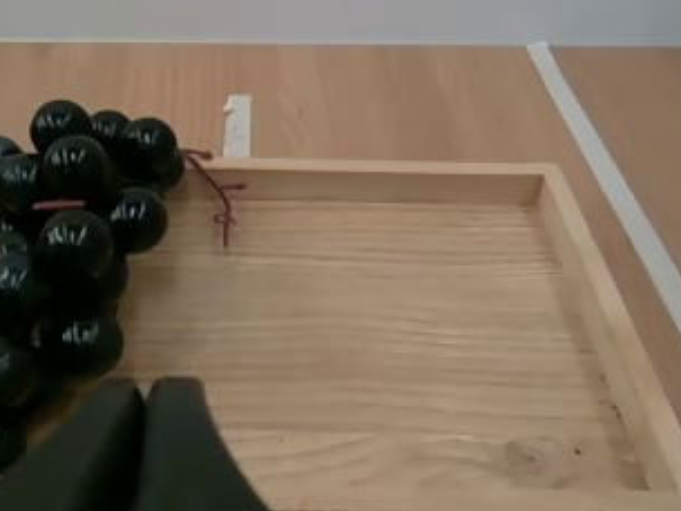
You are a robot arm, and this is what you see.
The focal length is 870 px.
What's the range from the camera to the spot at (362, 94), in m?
0.435 meters.
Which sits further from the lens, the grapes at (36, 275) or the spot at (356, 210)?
The spot at (356, 210).
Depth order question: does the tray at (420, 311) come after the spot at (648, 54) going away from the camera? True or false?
False.
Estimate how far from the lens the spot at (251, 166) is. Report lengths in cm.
34.0 centimeters.
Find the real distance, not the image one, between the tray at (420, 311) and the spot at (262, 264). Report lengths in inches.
2.3 inches.
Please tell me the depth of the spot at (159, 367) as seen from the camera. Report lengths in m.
0.278 meters.
